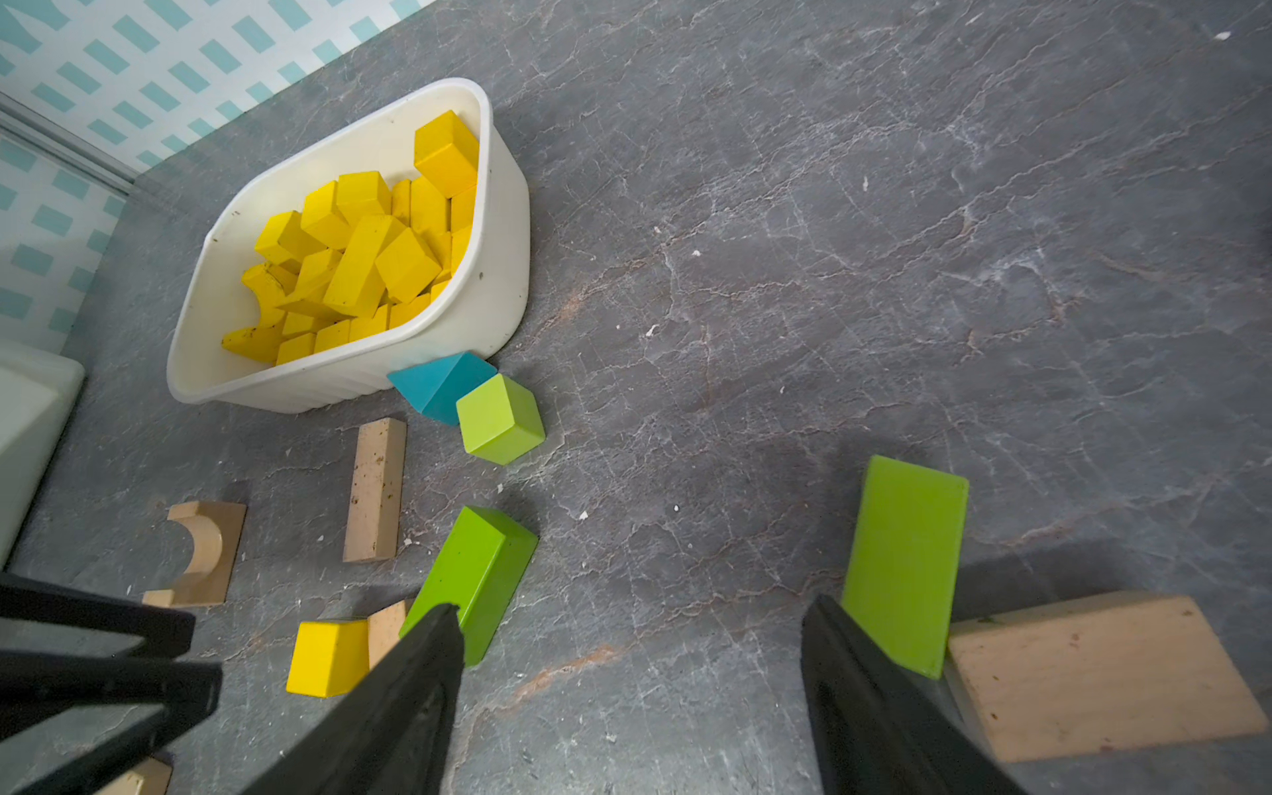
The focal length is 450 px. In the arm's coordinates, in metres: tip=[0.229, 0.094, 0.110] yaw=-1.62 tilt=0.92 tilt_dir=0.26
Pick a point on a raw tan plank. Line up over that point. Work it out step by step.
Raw tan plank: at (381, 437)
Spot straight below the gripper: (719, 614)
Offset right in the picture ≈ -0.191 m
Offset up in the picture ≈ 0.085 m
Picture right, in the arm's axes = (cos(yaw), sin(yaw)) = (cos(-1.62), sin(-1.62)) = (-0.049, -0.999)
Picture up, in the arm's axes = (-sin(yaw), cos(yaw)) = (0.999, -0.049)
Move = offset right × picture right + offset up × picture up = -0.191 × (-0.049, -0.999) + 0.085 × (0.999, -0.049) = (0.094, 0.187) m
Target = tip + move = (0.229, 0.094) + (0.094, 0.187) = (0.323, 0.281) m
Length of the move = √(0.094² + 0.187²) = 0.209 m
Lined up to begin with (within 0.02 m)? 0.209 ≥ 0.02, so no
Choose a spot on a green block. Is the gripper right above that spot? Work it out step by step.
Green block: at (907, 542)
Spot straight below the gripper: (719, 614)
Offset right in the picture ≈ 0.069 m
Offset up in the picture ≈ 0.023 m
Picture right, in the arm's axes = (cos(yaw), sin(yaw)) = (cos(-1.62), sin(-1.62)) = (-0.049, -0.999)
Picture up, in the arm's axes = (-sin(yaw), cos(yaw)) = (0.999, -0.049)
Move = offset right × picture right + offset up × picture up = 0.069 × (-0.049, -0.999) + 0.023 × (0.999, -0.049) = (0.020, -0.070) m
Target = tip + move = (0.229, 0.094) + (0.020, -0.070) = (0.249, 0.024) m
Length of the move = √(0.020² + (-0.070)²) = 0.073 m
Lined up (within 0.02 m)? 0.073 ≥ 0.02, so no
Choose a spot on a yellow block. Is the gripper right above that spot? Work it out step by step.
Yellow block: at (328, 658)
Spot straight below the gripper: (719, 614)
Offset right in the picture ≈ -0.182 m
Offset up in the picture ≈ -0.021 m
Picture right, in the arm's axes = (cos(yaw), sin(yaw)) = (cos(-1.62), sin(-1.62)) = (-0.049, -0.999)
Picture up, in the arm's axes = (-sin(yaw), cos(yaw)) = (0.999, -0.049)
Move = offset right × picture right + offset up × picture up = -0.182 × (-0.049, -0.999) + (-0.021) × (0.999, -0.049) = (-0.012, 0.183) m
Target = tip + move = (0.229, 0.094) + (-0.012, 0.183) = (0.217, 0.277) m
Length of the move = √((-0.012)² + 0.183²) = 0.183 m
Lined up (within 0.02 m)? 0.183 ≥ 0.02, so no
